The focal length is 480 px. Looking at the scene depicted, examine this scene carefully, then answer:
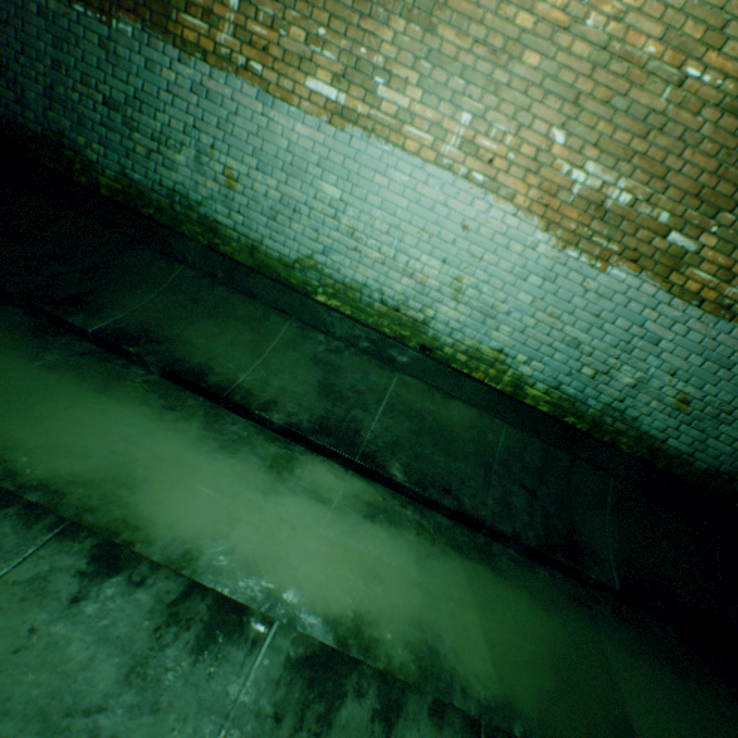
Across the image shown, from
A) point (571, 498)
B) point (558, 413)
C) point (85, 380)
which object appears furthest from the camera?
point (558, 413)

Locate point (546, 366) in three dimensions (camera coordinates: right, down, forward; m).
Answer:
(1.83, -0.02, 4.84)

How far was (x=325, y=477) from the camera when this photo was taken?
3.89 m

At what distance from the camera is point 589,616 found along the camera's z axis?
11.9 feet

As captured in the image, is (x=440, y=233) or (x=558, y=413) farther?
(x=558, y=413)

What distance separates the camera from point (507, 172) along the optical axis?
428 cm

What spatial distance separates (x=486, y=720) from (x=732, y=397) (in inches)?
152

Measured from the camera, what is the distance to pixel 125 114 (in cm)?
495

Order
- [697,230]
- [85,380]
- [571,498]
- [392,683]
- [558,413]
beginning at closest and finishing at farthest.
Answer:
1. [392,683]
2. [85,380]
3. [697,230]
4. [571,498]
5. [558,413]

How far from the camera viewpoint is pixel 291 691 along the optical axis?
2.23m

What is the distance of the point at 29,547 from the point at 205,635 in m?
0.98

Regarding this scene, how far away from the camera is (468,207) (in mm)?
4479

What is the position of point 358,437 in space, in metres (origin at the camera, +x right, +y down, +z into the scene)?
(-0.09, 0.63, 4.31)

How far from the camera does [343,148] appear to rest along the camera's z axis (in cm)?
457

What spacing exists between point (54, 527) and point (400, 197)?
12.3 feet

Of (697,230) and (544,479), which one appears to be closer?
(697,230)

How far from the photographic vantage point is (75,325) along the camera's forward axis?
4.21 m

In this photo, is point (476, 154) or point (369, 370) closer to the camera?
point (476, 154)

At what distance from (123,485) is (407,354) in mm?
2931

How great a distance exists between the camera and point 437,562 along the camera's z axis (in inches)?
139

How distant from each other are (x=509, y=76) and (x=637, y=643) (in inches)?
183

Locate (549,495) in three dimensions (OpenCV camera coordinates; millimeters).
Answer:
(1789, 1261, 4564)

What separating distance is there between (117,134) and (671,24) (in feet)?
16.0
